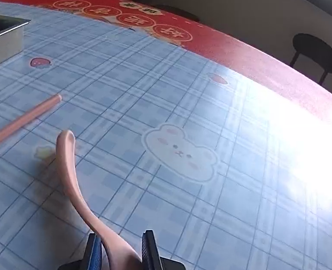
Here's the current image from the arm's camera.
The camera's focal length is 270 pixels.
Looking through the camera, the spot at pixel (196, 110) is about 27.6 cm away.
Given the spot at pixel (166, 131) and the pink spoon @ (73, 173), the farther one from the lens is the spot at pixel (166, 131).
The range from the camera to the chopstick @ (21, 121) is 19.3 cm.
The distance from the pink spoon @ (73, 173) to the spot at pixel (24, 262) is 6.3 cm.
Out of the spot at pixel (186, 91) and the spot at pixel (289, 238), closest to the camera is the spot at pixel (289, 238).
By my estimate, the spot at pixel (15, 54) is 27.7 cm from the camera.
